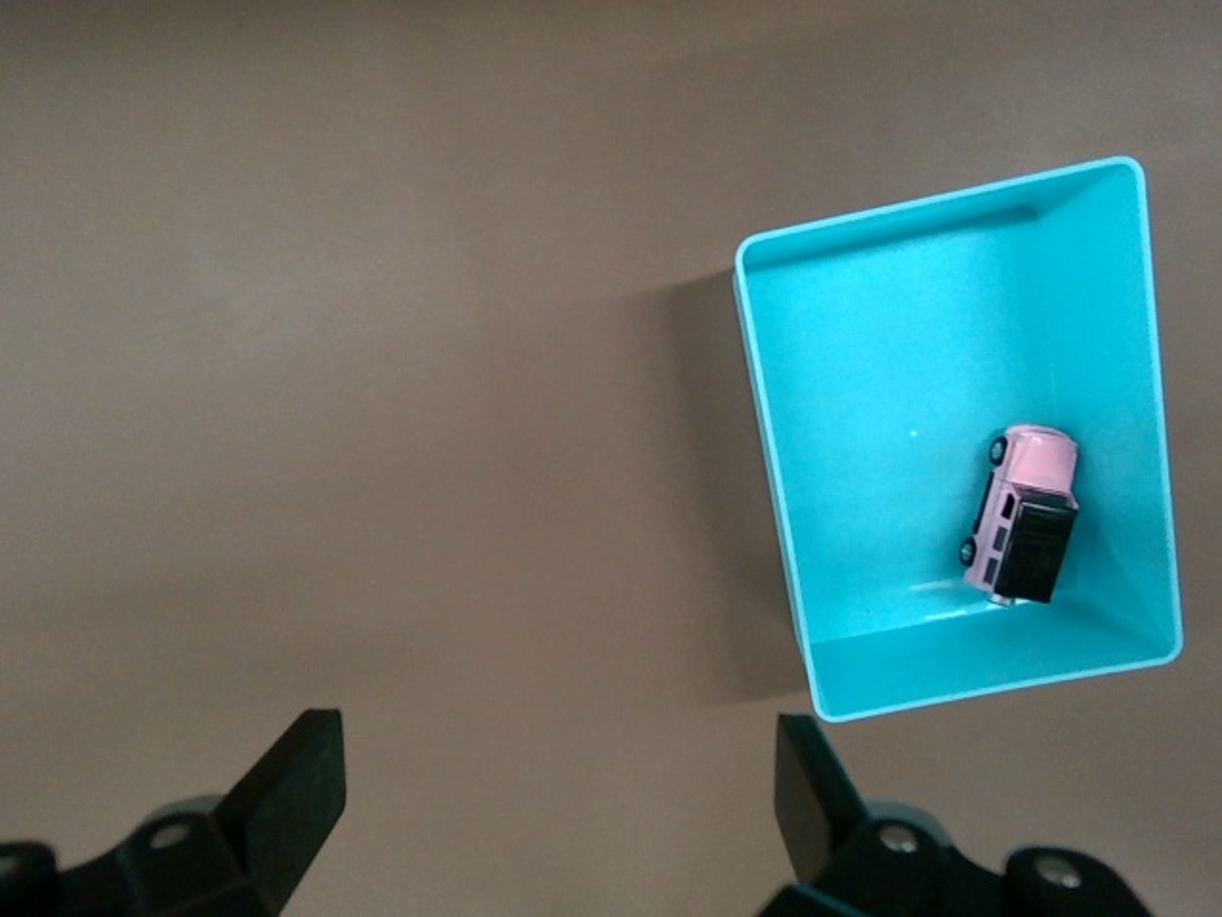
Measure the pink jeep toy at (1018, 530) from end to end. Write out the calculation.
Real size ~ 13.0 cm
Endpoints: (997, 602), (1048, 428)
Apparent size = sqrt((1048 - 997)**2 + (602 - 428)**2) = 181 px
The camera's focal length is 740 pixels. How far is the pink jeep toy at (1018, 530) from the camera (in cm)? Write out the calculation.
Distance from the camera = focal length * real size / apparent size = 740 * 13.0 / 181 = 53.1 cm
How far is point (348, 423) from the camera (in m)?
0.57
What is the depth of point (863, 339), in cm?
54.8
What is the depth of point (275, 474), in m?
0.58
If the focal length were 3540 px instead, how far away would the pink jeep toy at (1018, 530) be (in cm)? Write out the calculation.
Distance from the camera = focal length * real size / apparent size = 3540 * 13.0 / 181 = 254.3 cm
